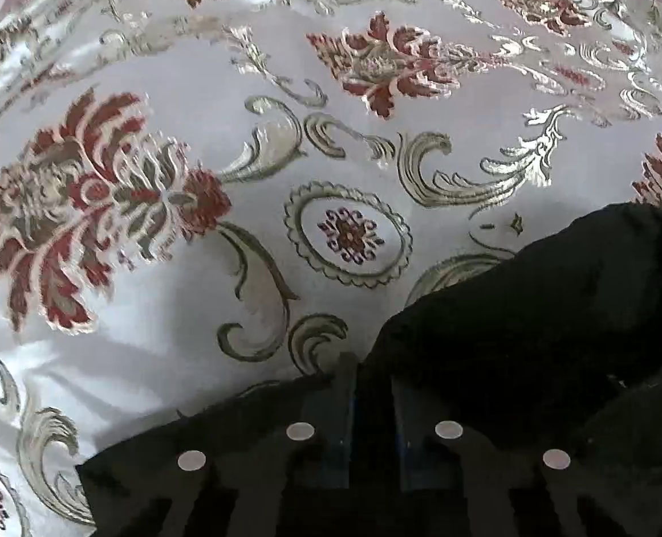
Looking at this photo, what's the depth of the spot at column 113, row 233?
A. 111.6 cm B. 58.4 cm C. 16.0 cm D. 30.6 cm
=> C
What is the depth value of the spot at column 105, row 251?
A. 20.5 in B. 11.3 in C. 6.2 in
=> C
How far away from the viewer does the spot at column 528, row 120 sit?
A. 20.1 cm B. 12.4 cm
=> A
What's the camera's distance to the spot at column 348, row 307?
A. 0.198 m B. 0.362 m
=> A
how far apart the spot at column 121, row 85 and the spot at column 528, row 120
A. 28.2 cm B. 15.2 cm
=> A
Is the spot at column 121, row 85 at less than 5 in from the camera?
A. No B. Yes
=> A
